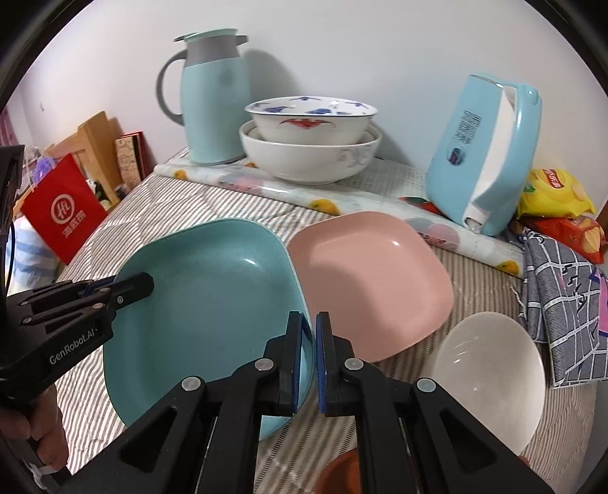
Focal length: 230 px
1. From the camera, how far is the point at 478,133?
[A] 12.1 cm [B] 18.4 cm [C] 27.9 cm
[B] 18.4 cm
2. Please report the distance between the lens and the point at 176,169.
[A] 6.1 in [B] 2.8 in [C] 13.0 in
[C] 13.0 in
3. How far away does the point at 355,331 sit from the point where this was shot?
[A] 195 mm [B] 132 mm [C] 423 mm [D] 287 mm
[A] 195 mm
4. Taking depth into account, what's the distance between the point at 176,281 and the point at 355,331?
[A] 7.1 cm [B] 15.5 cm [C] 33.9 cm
[B] 15.5 cm
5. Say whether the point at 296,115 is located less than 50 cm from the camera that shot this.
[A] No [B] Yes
[B] Yes
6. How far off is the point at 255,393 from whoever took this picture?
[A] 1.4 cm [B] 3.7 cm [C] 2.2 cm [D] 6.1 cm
[D] 6.1 cm
